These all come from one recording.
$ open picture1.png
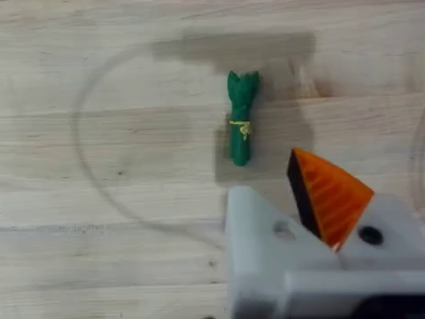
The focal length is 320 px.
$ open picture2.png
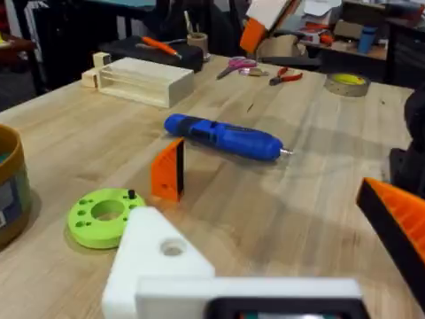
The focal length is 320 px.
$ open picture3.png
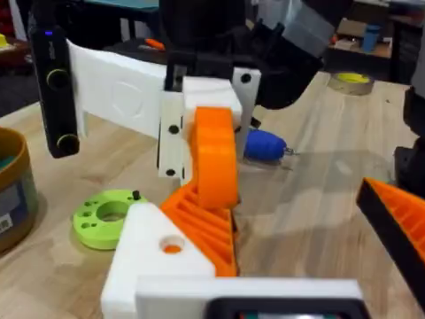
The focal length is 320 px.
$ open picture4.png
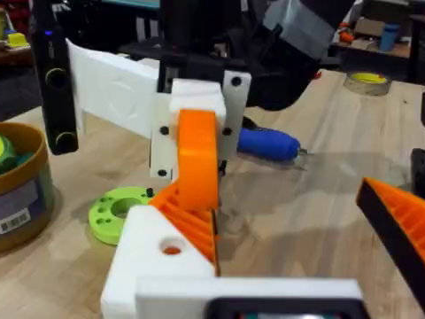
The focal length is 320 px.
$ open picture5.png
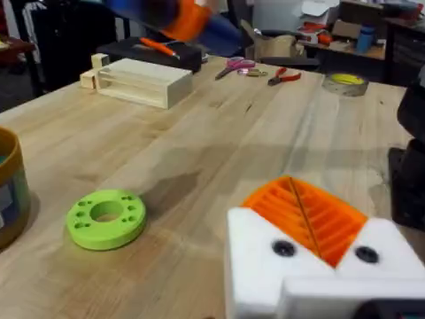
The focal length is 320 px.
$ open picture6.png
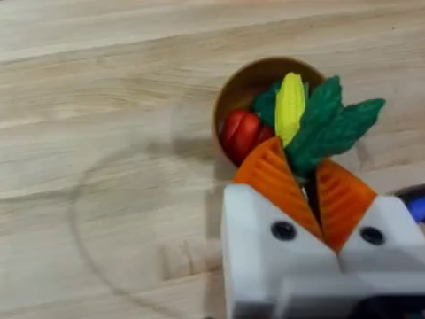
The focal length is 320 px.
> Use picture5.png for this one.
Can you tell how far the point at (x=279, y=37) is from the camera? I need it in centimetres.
174.4 centimetres
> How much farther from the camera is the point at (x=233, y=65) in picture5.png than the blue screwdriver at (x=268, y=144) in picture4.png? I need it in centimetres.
43.0 centimetres
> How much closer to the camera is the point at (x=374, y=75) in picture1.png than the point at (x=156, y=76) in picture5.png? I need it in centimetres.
32.2 centimetres
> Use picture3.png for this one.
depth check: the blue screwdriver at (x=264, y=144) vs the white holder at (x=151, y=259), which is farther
the blue screwdriver
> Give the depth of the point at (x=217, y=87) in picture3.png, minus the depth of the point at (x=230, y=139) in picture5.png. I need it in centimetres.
-37.6 centimetres
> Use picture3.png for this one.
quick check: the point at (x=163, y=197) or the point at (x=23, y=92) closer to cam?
the point at (x=163, y=197)
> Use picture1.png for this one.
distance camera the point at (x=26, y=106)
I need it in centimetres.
38.3 centimetres
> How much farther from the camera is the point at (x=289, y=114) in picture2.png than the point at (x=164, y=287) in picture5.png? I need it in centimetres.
36.4 centimetres
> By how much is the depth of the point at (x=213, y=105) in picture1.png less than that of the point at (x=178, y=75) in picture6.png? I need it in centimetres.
11.1 centimetres
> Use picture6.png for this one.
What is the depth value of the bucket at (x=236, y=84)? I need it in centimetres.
44.5 centimetres
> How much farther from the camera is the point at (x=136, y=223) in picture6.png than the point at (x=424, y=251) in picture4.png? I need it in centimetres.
30.5 centimetres
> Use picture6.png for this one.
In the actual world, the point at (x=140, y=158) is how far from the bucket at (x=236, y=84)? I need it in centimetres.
16.8 centimetres
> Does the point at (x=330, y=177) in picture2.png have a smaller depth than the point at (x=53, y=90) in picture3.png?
no
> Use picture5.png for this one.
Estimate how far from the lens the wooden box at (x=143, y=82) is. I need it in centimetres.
68.4 centimetres
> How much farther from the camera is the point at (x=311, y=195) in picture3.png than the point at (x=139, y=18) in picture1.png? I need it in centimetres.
8.0 centimetres
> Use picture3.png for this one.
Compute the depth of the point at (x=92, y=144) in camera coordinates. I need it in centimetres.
54.3 centimetres
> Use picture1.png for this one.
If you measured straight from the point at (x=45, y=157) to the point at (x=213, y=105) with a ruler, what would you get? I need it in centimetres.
21.0 centimetres
